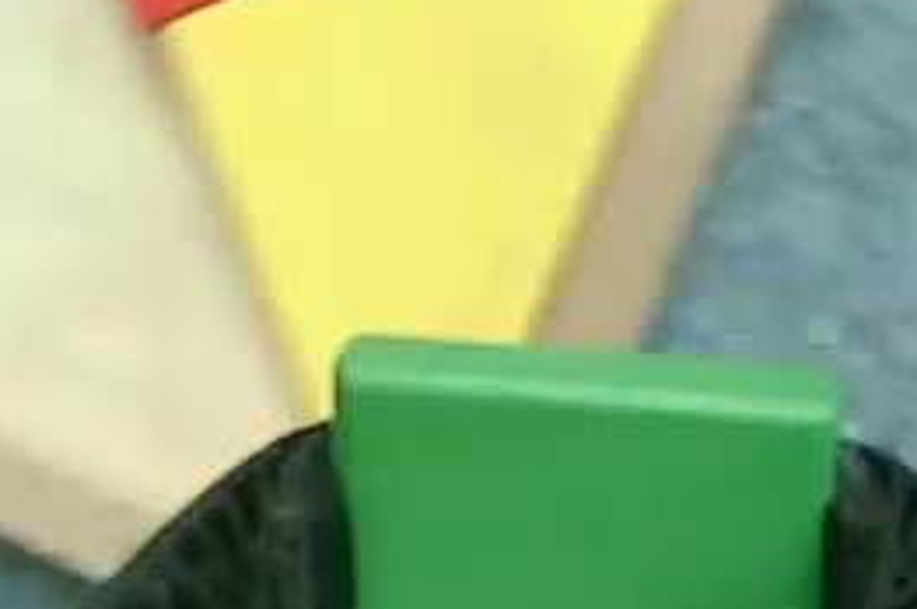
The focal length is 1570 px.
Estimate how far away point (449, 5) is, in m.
0.165
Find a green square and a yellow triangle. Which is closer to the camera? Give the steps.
Green square: pixel (579, 526), depth ≈ 10.9 cm
Yellow triangle: pixel (411, 99), depth ≈ 16.4 cm
Depths: 10.9 < 16.4
Closer to the camera: green square
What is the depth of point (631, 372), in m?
0.109
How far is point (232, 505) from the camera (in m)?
0.106
